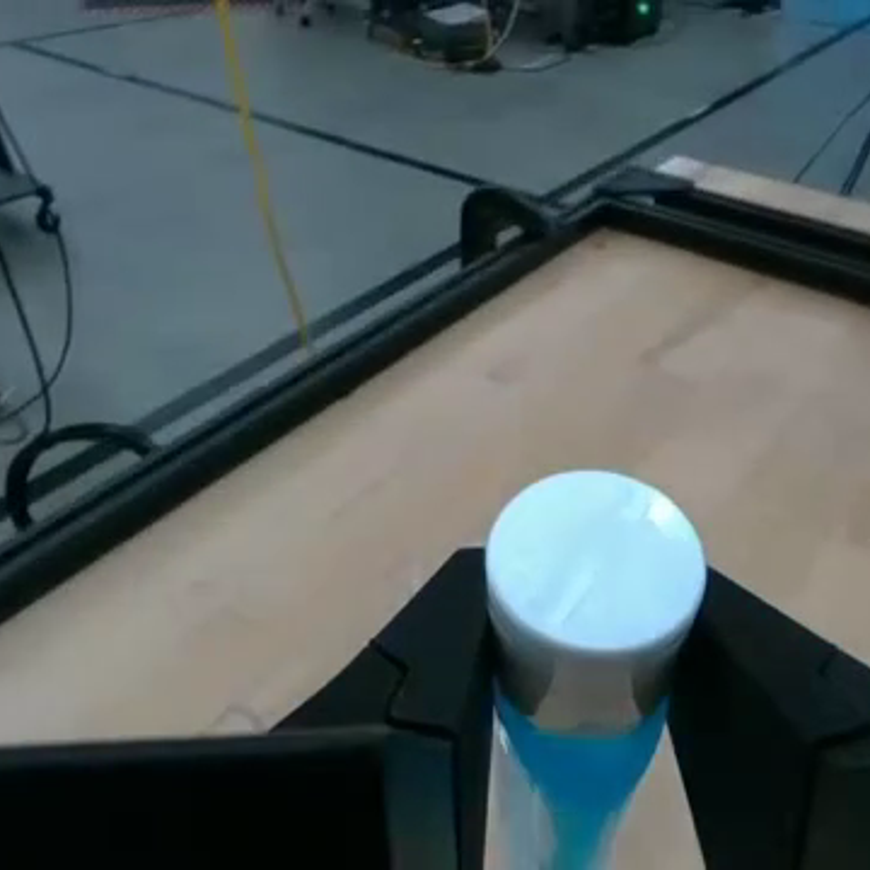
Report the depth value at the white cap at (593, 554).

0.082 m

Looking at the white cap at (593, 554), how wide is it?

0.021 m

